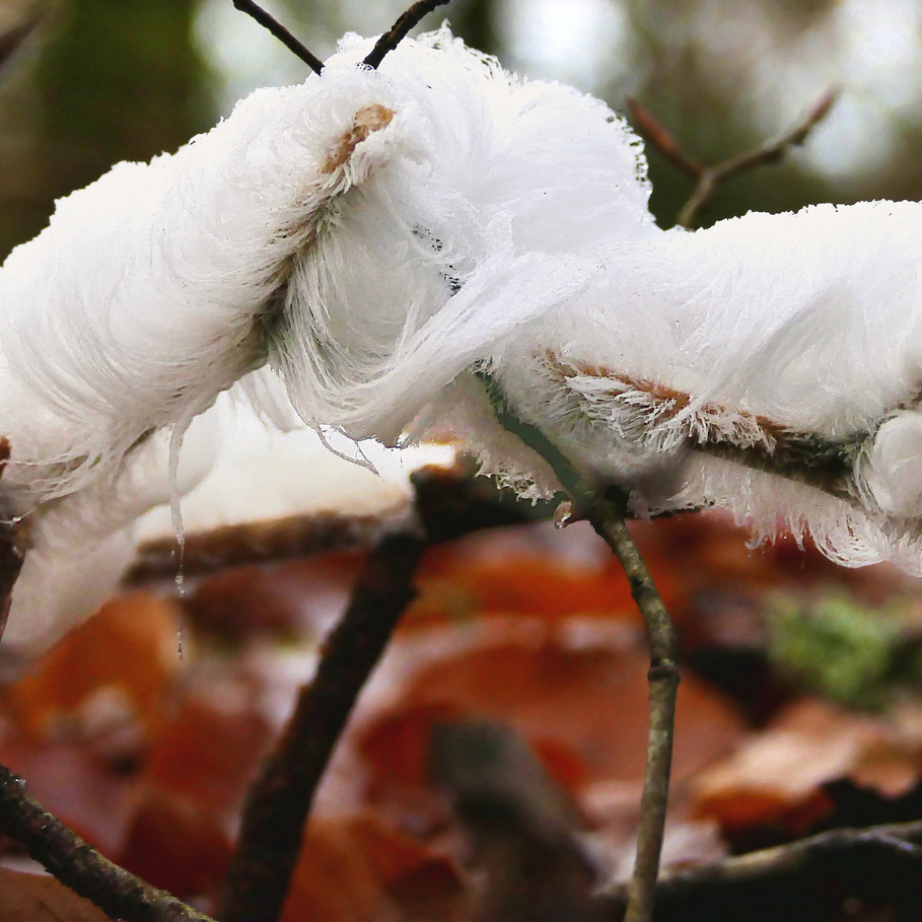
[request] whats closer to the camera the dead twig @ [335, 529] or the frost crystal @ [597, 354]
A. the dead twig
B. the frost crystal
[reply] B
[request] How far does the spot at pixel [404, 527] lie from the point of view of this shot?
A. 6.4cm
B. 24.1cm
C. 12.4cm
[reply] B
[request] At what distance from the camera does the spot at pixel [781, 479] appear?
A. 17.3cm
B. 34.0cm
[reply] A
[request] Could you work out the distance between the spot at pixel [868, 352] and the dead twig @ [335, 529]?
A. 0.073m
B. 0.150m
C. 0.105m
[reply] C
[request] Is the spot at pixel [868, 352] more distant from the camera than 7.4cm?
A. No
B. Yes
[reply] B
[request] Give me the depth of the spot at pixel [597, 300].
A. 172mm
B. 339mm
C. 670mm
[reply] A
